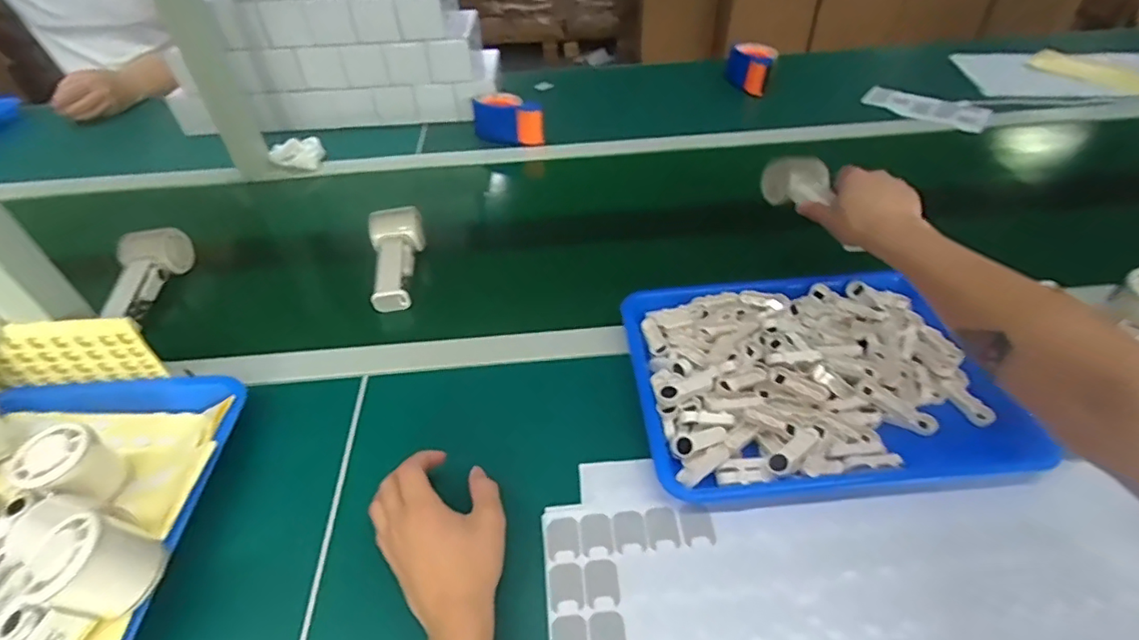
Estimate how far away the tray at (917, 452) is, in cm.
54.7
